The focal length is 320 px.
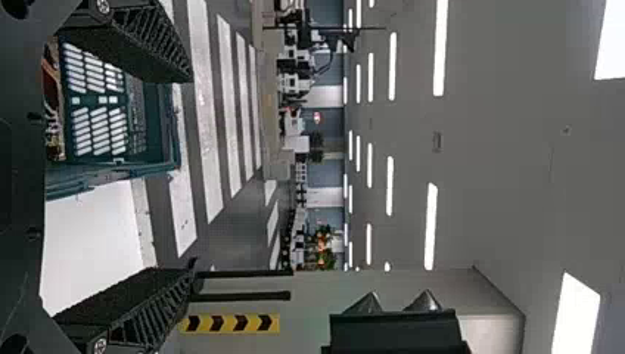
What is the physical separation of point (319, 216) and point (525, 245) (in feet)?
34.037

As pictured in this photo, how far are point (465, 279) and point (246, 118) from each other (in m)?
3.849

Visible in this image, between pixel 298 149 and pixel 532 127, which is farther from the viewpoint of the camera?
pixel 298 149

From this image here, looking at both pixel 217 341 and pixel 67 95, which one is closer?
pixel 67 95

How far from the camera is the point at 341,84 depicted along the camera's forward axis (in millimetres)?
12213

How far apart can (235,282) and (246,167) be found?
236.4 cm

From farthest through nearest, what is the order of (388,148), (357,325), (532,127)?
1. (388,148)
2. (532,127)
3. (357,325)

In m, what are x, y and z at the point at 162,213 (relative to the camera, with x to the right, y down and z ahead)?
(-1.080, 0.272, 2.299)

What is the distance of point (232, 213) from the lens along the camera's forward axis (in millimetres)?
4194

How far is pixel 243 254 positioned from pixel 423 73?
3.725m

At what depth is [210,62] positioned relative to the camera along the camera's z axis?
11.209 feet

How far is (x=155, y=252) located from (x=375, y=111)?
6.712m

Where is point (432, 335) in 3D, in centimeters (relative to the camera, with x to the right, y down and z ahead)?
(65.6, 87.7, 173.7)

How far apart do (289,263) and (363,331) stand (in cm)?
775.5

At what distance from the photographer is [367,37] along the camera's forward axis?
27.808 feet

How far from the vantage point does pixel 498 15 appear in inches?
106.73

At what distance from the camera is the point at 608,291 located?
1.736m

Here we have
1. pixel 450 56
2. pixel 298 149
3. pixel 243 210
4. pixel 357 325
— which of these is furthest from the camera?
pixel 298 149

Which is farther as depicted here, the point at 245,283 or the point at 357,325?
the point at 245,283

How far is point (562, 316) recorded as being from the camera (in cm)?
205.9

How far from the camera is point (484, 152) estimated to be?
2987 millimetres

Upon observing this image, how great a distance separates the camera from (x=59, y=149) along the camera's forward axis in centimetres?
41.1

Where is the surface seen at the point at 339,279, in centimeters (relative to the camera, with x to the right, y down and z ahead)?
(26.2, 100.6, 308.8)
